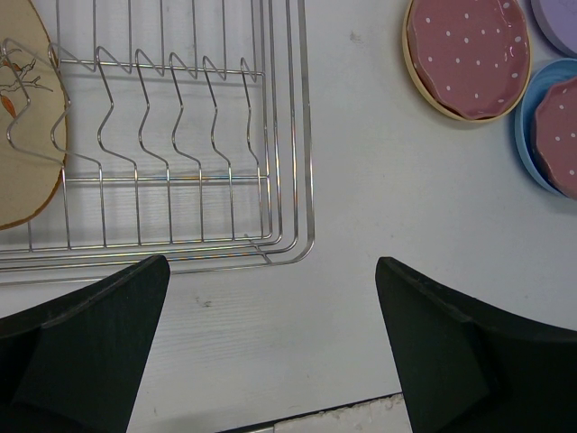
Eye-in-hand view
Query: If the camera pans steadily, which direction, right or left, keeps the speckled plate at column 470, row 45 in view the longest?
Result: right
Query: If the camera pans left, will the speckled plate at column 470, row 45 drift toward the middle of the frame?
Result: no
